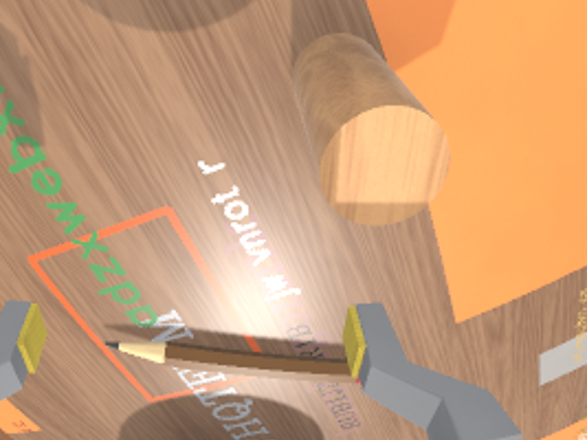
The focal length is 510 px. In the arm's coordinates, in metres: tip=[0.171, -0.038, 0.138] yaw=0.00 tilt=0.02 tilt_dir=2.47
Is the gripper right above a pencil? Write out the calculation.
Pencil: pixel (240, 361)
Where the gripper would land: (199, 239)
Error right in the picture ≈ 0.014 m
Error up in the picture ≈ -0.055 m
Picture right, in the arm's axes = (cos(yaw), sin(yaw)) = (cos(0.00), sin(0.00)) = (1.000, 0.000)
Picture up, in the arm's axes = (-sin(yaw), cos(yaw)) = (0.000, 1.000)
Move = error right × picture right + error up × picture up = 0.014 × (1.000, 0.000) + (-0.055) × (0.000, 1.000) = (0.014, -0.055) m
Goal = tip + move = (0.171, -0.038) + (0.014, -0.055) = (0.185, -0.093) m
Length of the move = √(0.014² + (-0.055)²) = 0.057 m
Lined up (within 0.02 m)? 0.057 ≥ 0.02, so no
